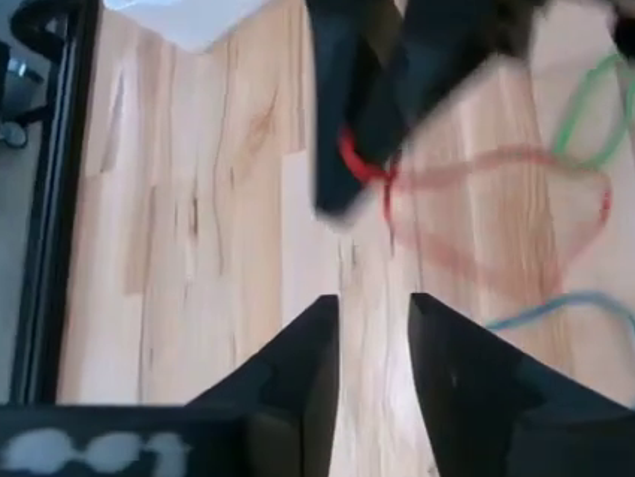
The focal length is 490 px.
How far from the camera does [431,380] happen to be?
0.088 metres

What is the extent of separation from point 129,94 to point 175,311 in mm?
217

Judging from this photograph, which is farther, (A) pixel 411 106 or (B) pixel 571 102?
(B) pixel 571 102

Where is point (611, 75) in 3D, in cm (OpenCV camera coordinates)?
(16.5, -9.1, 26.2)

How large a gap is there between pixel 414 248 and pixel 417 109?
7.01 inches

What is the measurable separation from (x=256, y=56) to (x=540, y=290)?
27.8 cm

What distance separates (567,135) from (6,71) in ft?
7.575

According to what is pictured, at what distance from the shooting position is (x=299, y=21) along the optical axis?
377 mm

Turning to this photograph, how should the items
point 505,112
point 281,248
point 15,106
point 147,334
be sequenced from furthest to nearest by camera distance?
point 15,106, point 147,334, point 281,248, point 505,112

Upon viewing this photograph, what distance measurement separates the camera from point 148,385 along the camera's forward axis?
374 millimetres

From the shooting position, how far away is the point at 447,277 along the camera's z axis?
0.283m

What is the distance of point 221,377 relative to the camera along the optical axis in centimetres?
34.4

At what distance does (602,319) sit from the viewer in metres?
0.242

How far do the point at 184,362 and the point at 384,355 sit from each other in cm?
15.7

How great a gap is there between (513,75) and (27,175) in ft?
6.892

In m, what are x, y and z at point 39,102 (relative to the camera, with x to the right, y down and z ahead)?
(-1.164, -0.570, 2.044)

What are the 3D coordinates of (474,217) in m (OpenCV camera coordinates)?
(0.093, -0.012, 0.283)

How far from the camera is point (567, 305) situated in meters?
0.251

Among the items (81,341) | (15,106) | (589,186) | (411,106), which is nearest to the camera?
(411,106)

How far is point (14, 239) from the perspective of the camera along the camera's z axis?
191.0 cm

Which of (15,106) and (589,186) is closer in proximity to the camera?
(589,186)

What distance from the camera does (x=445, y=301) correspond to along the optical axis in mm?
281

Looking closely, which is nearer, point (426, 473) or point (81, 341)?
point (426, 473)
